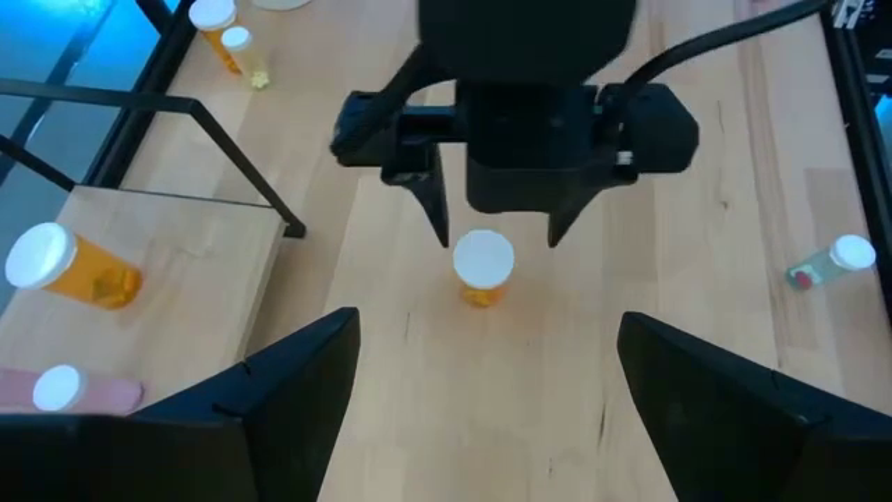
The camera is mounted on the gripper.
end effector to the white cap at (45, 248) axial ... 181 mm
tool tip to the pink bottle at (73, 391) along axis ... 126 mm
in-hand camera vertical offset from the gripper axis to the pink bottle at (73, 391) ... 113 mm down
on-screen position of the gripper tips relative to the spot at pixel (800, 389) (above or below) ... above
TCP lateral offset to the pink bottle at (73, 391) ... 237 mm left
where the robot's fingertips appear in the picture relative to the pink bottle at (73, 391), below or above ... above
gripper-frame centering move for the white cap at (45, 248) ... 278 mm left / 41 mm down
